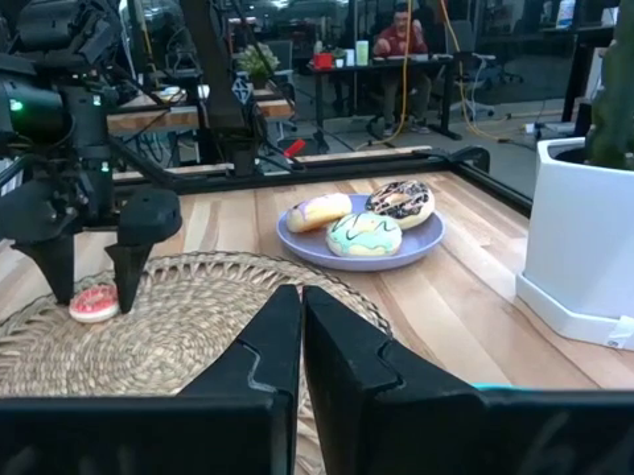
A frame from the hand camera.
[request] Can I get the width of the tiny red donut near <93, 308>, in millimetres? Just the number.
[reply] 45
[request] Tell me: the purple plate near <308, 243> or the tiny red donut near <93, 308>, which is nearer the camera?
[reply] tiny red donut
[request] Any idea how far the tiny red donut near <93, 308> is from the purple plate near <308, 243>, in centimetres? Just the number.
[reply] 24.8
